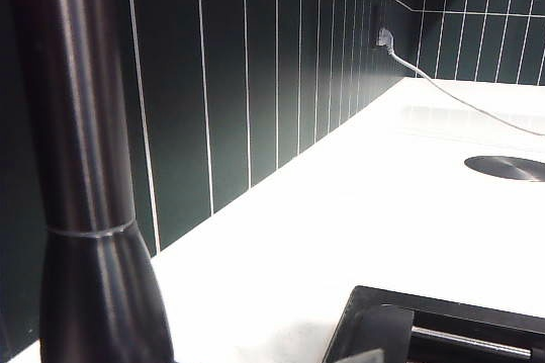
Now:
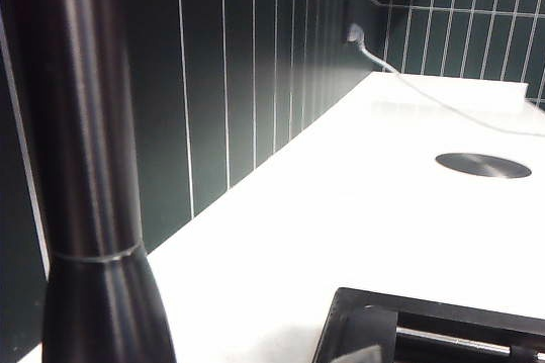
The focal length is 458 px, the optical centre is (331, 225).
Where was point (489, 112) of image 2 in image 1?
[524, 116]
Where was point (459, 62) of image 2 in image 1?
[494, 66]
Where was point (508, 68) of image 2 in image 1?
[544, 72]
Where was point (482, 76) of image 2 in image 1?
[518, 80]
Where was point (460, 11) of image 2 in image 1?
[494, 15]
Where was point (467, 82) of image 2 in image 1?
[502, 87]
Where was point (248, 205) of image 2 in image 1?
[268, 204]
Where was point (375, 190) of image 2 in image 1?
[400, 193]
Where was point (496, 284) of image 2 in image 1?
[520, 287]
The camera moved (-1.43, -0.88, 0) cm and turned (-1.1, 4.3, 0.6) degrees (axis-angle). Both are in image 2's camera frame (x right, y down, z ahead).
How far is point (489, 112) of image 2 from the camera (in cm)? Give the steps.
In image 1: (524, 116)
Lens distortion: small
With the camera's turn undone = (524, 116) rotated by (1.1, -4.3, -0.6) degrees = (484, 108)
Parallax in x = 484 − 489 = -5 px, too small to triangulate
Depth ≈ 118.2 cm
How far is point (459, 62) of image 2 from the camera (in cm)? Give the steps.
In image 1: (494, 66)
Lens distortion: small
With the camera's turn undone = (494, 66) rotated by (1.1, -4.3, -0.6) degrees = (456, 58)
Parallax in y = 58 − 62 = -4 px, too small to triangulate
Depth ≈ 160.2 cm
